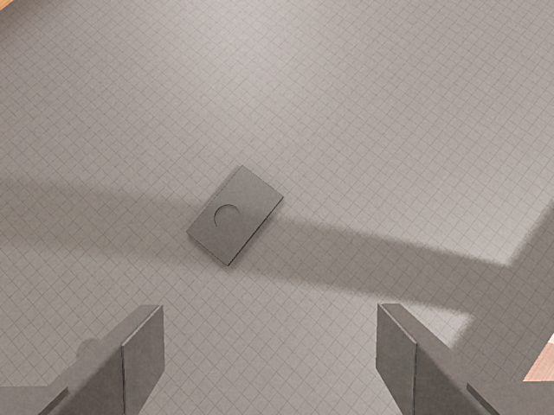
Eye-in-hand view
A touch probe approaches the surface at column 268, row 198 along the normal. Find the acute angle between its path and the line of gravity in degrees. 0
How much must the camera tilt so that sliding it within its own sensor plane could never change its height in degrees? 12
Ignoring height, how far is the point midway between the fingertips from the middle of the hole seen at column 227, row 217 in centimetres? 10.6
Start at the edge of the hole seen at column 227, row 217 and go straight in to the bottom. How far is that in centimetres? 0.3
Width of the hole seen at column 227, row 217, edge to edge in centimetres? 3.5
